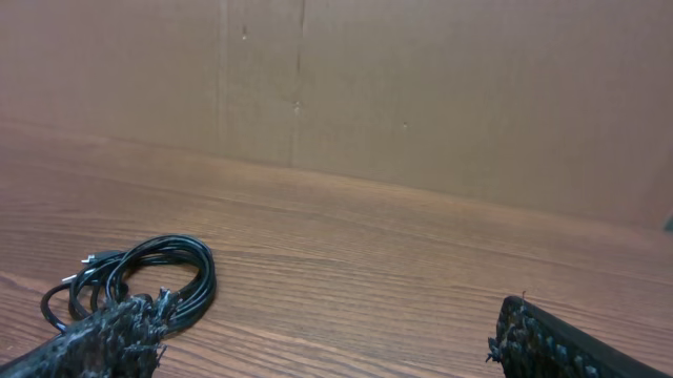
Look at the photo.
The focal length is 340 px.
If I'm looking through this camera, how far away is the spot at column 176, row 256? Measure in cm. Answer in a sentence.
Answer: The spot at column 176, row 256 is at a depth of 37 centimetres.
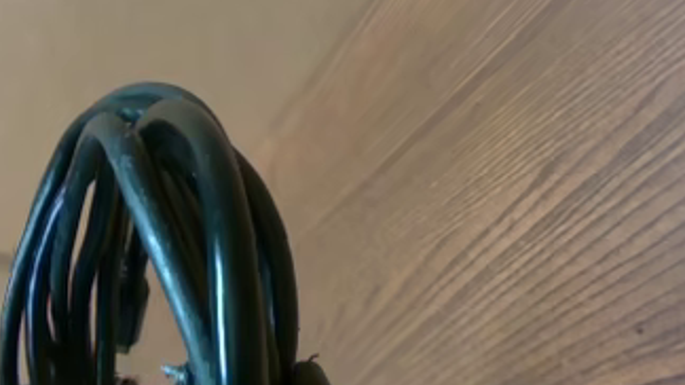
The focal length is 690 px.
If I'm looking through this camera, how far away is the spot at column 635, row 333? Measure in cm. Answer in a sentence.
Answer: The spot at column 635, row 333 is at a depth of 34 centimetres.
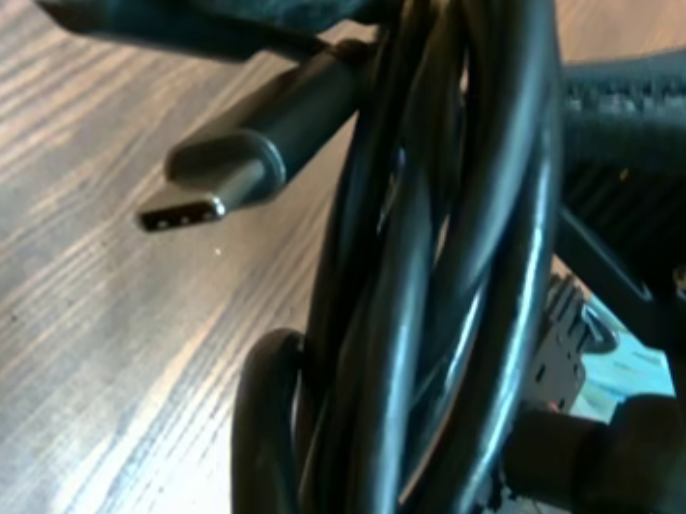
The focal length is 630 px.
If I'm looking through this camera, how far away is the spot at column 113, row 433? Measure in cm. Answer in a sentence.
Answer: The spot at column 113, row 433 is at a depth of 29 centimetres.
